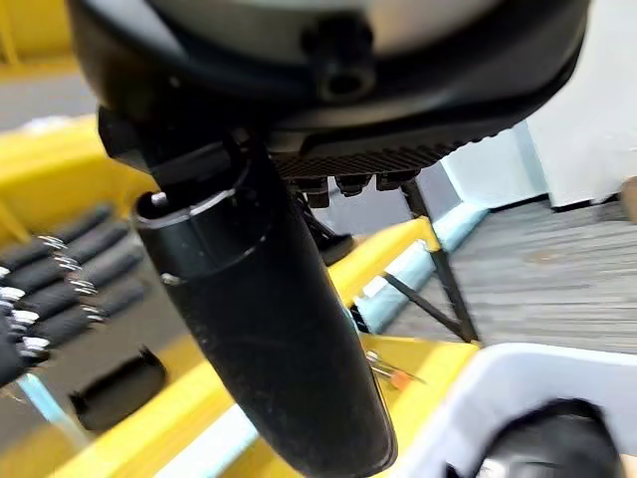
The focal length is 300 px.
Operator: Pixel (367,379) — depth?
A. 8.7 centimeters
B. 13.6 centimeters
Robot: A
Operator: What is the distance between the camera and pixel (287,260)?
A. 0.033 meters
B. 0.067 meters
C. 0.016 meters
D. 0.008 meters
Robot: B
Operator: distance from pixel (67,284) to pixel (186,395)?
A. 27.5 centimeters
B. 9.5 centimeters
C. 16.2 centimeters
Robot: A
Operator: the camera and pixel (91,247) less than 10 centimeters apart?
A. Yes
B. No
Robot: B
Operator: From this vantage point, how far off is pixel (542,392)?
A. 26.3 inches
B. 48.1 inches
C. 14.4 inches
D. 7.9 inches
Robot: C
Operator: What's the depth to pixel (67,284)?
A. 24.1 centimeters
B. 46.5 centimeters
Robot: A
